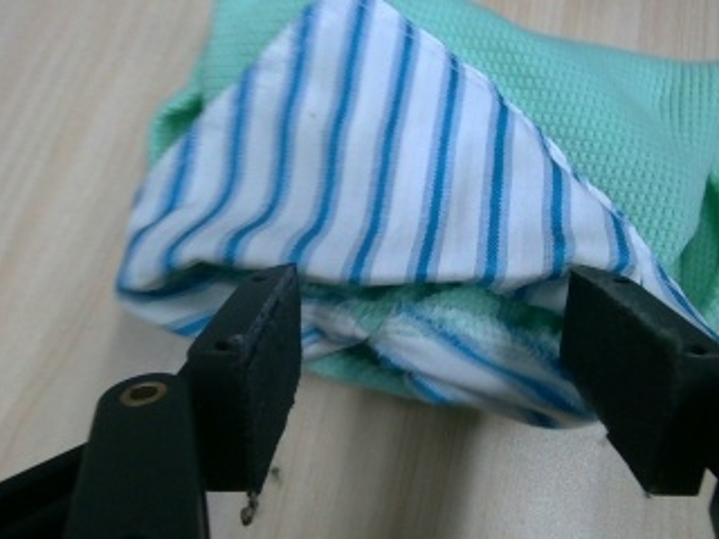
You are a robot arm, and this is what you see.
**Question:** Is it more than 0.23 meters from the camera to the mint-green waffle-weave cloth located at (634, 124)? (Y/N)
**Answer:** N.

**Question:** Let me know the depth of the spot at (697, 84).
**Answer:** The depth is 0.133 meters.

**Question:** How far off is the spot at (401, 461) from whoever took this picture?
**Answer:** Somewhere near 0.133 meters.

**Question:** If I'm looking through this camera, how far away is the spot at (293, 457)?
**Answer:** Somewhere near 0.135 meters.

**Question:** Tell me how far into the scene the spot at (30, 218) sits, measured from the camera.
**Answer:** Somewhere near 0.157 meters.

